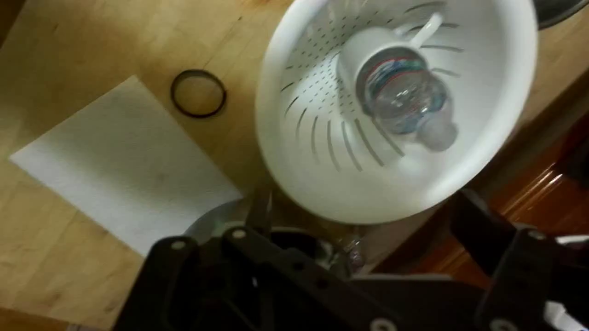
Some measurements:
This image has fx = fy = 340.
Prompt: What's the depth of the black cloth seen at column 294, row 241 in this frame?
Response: The depth is 47.5 cm.

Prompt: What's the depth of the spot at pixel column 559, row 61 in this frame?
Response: The depth is 48.7 cm.

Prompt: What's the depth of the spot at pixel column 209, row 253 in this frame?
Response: The depth is 11.2 cm.

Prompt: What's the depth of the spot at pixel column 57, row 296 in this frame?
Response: The depth is 49.5 cm.

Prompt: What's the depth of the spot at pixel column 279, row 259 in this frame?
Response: The depth is 9.4 cm.

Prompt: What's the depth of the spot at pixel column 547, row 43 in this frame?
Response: The depth is 46.8 cm.

